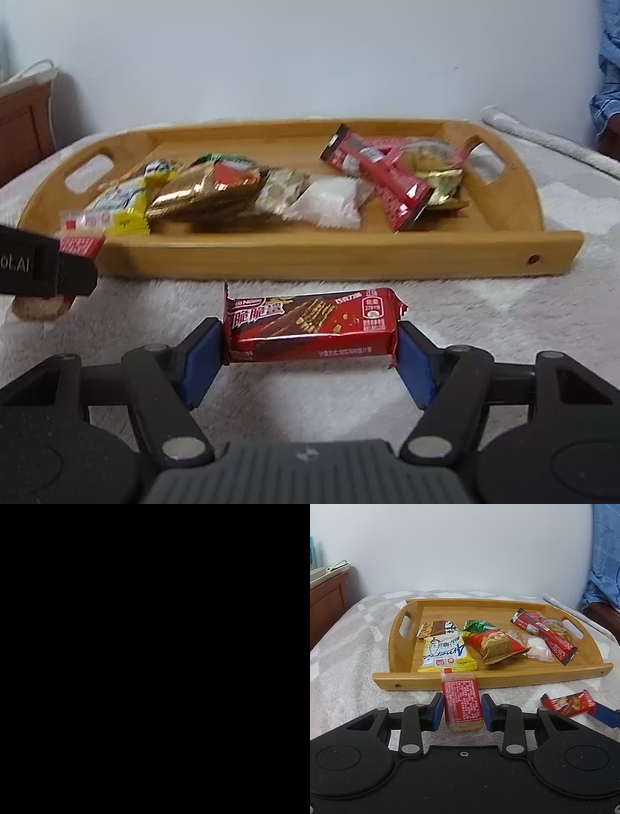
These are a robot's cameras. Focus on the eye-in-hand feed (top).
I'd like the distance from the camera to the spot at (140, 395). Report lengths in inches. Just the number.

2.9

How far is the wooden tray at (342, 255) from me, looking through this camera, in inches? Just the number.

8.4

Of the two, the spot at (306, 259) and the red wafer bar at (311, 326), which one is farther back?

spot at (306, 259)

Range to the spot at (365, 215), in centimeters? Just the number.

27.1

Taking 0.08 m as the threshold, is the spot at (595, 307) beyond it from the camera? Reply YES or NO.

YES

